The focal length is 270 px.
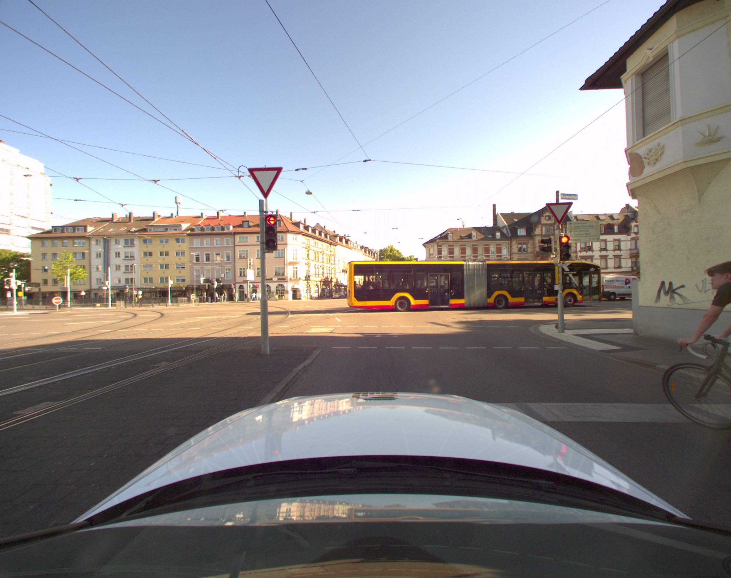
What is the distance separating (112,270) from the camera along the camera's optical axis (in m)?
59.8

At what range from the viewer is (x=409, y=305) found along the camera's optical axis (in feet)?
56.9

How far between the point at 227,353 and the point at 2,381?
3299 millimetres

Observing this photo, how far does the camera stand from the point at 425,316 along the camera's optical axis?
14181mm

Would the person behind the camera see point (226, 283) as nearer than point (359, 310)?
No

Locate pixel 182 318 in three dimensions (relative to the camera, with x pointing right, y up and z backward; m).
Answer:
(-10.26, -1.63, -15.65)

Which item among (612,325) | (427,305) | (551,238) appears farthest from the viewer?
(427,305)

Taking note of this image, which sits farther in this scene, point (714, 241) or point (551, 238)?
point (551, 238)

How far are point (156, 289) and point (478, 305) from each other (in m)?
64.5

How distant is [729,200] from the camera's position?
5436 millimetres

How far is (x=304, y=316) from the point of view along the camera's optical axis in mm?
15351

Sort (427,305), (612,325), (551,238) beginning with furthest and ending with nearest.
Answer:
1. (427,305)
2. (612,325)
3. (551,238)

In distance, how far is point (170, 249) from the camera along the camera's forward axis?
59.4 m

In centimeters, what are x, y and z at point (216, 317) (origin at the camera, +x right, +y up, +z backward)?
(-831, -159, -1563)

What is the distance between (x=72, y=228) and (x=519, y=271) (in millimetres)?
85974

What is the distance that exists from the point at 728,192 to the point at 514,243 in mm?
56796

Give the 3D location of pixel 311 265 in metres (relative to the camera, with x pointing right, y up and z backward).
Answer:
(-12.45, 5.28, -63.78)

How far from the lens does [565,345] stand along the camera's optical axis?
702cm

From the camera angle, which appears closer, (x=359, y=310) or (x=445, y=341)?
(x=445, y=341)

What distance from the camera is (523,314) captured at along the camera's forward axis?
1444 centimetres

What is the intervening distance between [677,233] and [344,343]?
8590 mm

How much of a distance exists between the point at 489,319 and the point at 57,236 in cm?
8633

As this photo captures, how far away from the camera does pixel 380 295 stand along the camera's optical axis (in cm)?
1716
